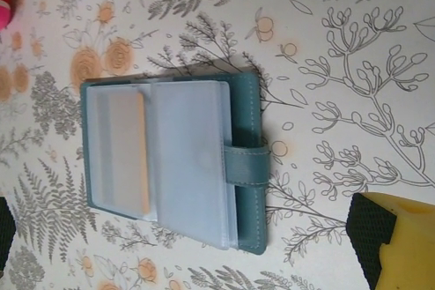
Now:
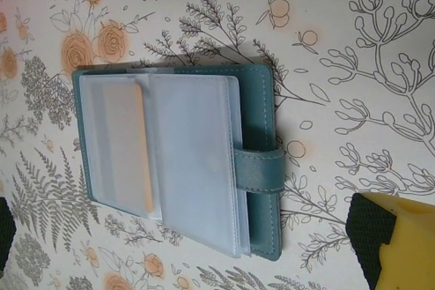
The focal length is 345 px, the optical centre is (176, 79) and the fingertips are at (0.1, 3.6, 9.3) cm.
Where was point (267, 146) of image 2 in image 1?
[253, 145]
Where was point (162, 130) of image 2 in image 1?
[161, 133]
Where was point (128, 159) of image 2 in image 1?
[127, 163]
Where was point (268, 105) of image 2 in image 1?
[254, 108]
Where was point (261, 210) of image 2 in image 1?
[248, 205]
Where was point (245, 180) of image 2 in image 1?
[233, 174]
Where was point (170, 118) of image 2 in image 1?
[168, 121]
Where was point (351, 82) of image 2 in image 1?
[325, 87]
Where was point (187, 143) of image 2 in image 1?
[183, 144]
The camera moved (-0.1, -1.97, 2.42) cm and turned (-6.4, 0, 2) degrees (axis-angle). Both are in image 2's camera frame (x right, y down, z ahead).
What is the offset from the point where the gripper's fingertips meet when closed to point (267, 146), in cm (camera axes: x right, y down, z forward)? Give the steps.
Match in image 1: (253, 145)
Lens distortion: small
With the camera's turn undone = (253, 145) rotated by (6.4, 0, -2) degrees = (253, 103)
Disparity in y = 103 - 146 = -43 px
Pixels from centre = 103 - 79 = 24 px
Depth = (focal length * move down - pixels from centre * move ahead) / disparity = (345 * (-1.97) - 24 * 2.42) / (-43) = (-679.65 - 58.08) / (-43) = -737.73 / (-43) = 17.2 cm
Right of the camera = (x - centre x) * depth / focal length = (267 - 176) * 17.2 / 345 = 4.5 cm
Down from the camera = (y - centre y) * depth / focal length = (146 - 79) * 17.2 / 345 = 3.3 cm
Offset = (right, down, depth) - fingertips = (4.5, 3.3, 17.2) - (0.1, 3.6, 9.3) = (4.4, -0.3, 7.9) cm
Is that point where the fingertips would close? no
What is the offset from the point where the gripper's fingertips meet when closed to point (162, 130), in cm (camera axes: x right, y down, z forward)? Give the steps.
Match in image 1: (161, 133)
Lens distortion: small
With the camera's turn undone = (161, 133) rotated by (6.4, 0, -2) degrees = (162, 95)
Disparity in y = 95 - 130 = -35 px
Pixels from centre = 95 - 79 = 16 px
Depth = (focal length * move down - pixels from centre * move ahead) / disparity = (345 * (-1.97) - 16 * 2.42) / (-35) = (-679.65 - 38.72) / (-35) = -718.37 / (-35) = 20.5 cm
Right of the camera = (x - centre x) * depth / focal length = (162 - 176) * 20.5 / 345 = -0.8 cm
Down from the camera = (y - centre y) * depth / focal length = (130 - 79) * 20.5 / 345 = 3.0 cm
Offset = (right, down, depth) - fingertips = (-0.8, 3.0, 20.5) - (0.1, 3.6, 9.3) = (-0.9, -0.6, 11.2) cm
Is that point where the fingertips would close? no
